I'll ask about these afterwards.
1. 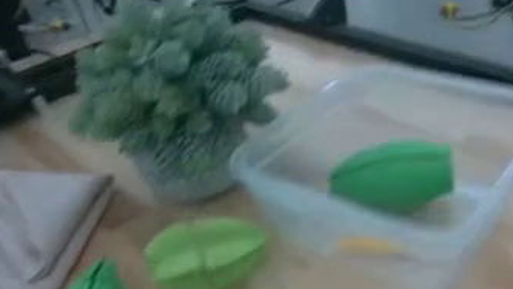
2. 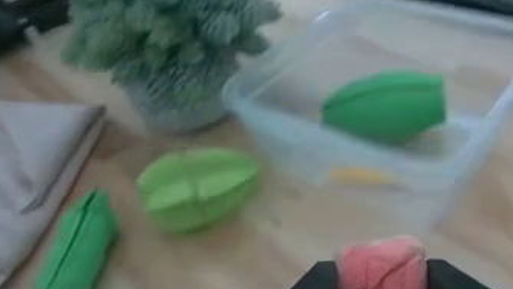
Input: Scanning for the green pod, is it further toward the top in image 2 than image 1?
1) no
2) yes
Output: 2) yes
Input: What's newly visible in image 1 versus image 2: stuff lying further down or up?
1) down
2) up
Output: 2) up
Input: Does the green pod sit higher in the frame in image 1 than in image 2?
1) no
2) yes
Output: 1) no
